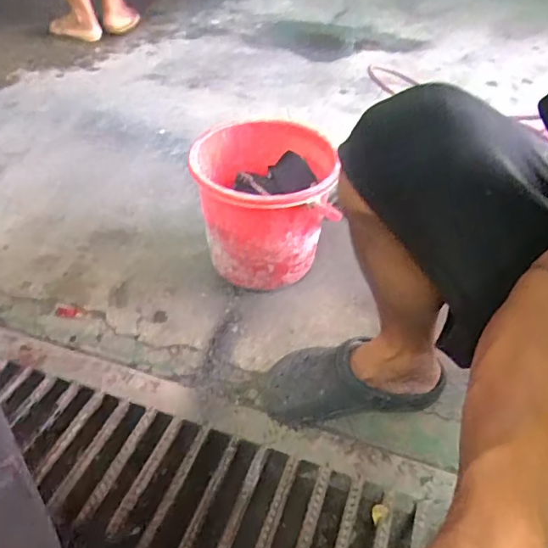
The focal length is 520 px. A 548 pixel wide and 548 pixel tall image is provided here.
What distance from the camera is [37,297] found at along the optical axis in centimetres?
94.9

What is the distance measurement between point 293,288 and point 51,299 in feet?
1.47

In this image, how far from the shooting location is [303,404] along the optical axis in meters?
0.74

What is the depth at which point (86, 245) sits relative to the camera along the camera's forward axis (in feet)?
3.41

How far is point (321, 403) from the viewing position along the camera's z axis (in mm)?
752

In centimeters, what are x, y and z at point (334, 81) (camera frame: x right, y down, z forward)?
(20.4, -64.7, 173.4)

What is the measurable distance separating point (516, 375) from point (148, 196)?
1015 mm

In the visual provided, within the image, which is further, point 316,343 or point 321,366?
point 316,343

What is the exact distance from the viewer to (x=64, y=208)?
1.15m

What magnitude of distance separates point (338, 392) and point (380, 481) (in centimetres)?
13.2

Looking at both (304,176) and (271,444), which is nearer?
(271,444)

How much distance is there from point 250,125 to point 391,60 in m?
1.26

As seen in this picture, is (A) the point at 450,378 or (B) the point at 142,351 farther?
(B) the point at 142,351

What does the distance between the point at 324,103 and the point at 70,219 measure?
90.3 cm

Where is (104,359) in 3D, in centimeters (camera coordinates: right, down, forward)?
(-28.1, 14.1, 85.4)

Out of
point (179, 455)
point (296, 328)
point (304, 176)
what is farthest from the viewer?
point (304, 176)

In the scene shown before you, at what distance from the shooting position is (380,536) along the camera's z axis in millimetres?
668

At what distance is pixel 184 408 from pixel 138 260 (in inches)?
13.65

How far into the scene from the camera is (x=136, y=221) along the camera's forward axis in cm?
111.3

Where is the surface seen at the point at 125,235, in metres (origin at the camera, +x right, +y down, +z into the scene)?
(-0.309, -0.080, 1.067)

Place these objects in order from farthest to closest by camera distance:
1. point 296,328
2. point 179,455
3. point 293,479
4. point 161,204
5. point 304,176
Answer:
point 161,204 → point 304,176 → point 296,328 → point 179,455 → point 293,479

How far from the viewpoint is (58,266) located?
100.2 centimetres

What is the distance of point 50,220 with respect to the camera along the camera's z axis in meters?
1.12
